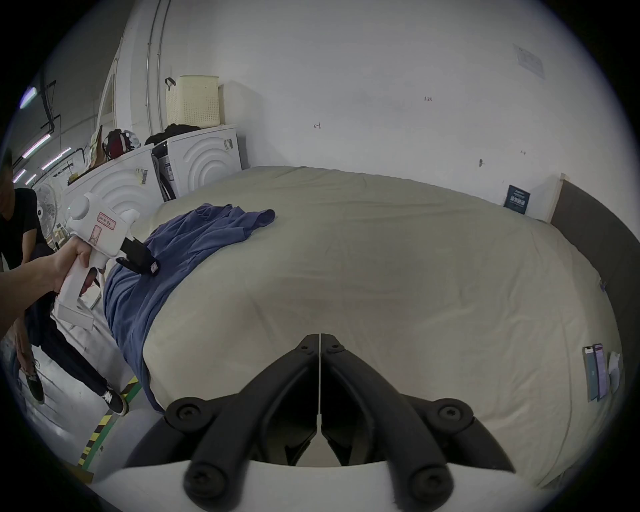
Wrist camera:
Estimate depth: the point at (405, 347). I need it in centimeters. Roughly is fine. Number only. 21
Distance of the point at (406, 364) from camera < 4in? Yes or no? No
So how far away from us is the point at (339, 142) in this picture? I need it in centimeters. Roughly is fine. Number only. 102
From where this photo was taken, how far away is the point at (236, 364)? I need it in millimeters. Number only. 195
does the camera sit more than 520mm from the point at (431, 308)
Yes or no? No
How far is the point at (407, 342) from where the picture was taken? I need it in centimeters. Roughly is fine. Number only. 21
